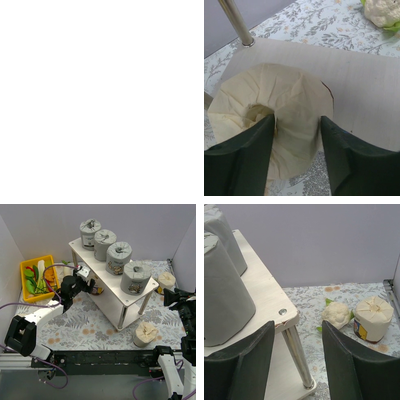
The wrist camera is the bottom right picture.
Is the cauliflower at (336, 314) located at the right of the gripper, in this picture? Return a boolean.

true

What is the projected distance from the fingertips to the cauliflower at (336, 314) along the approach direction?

Still 252 millimeters.

